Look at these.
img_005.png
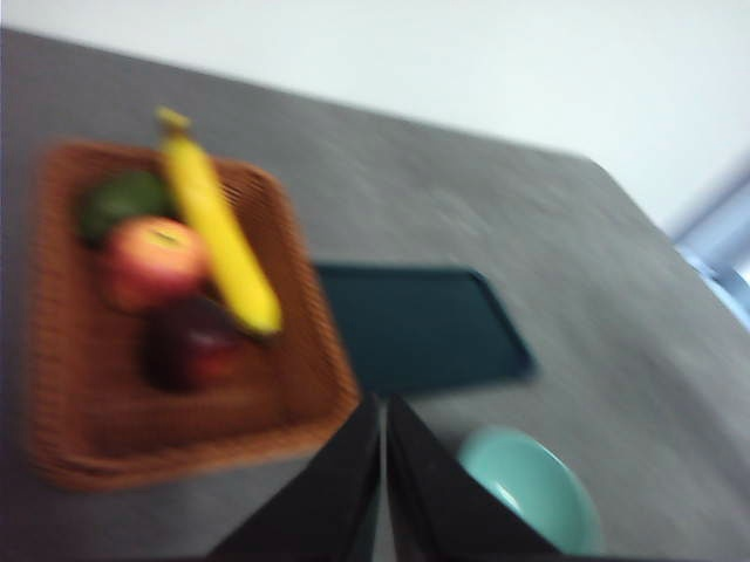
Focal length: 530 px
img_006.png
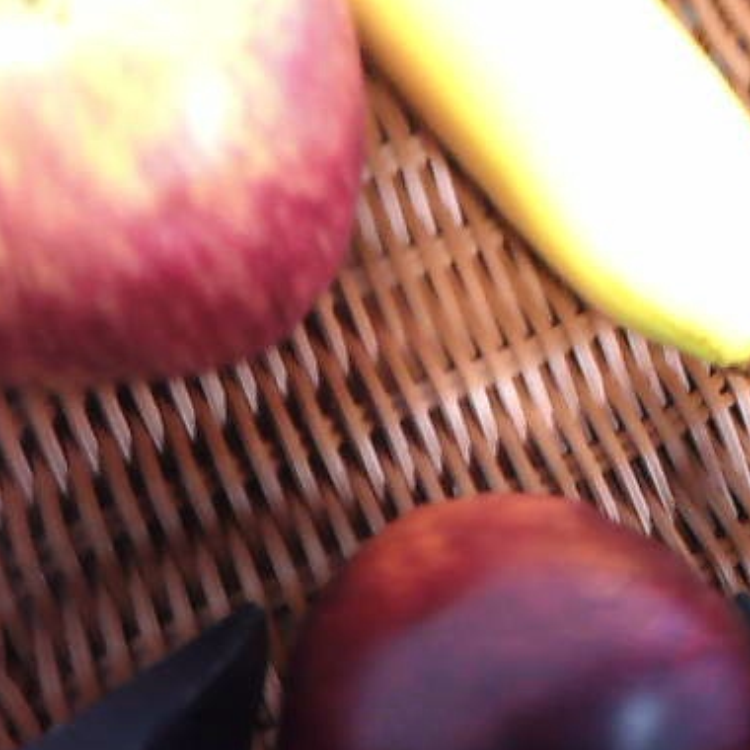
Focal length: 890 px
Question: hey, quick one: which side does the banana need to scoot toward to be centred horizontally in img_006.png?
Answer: Left.

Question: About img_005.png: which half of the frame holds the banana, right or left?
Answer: Left.

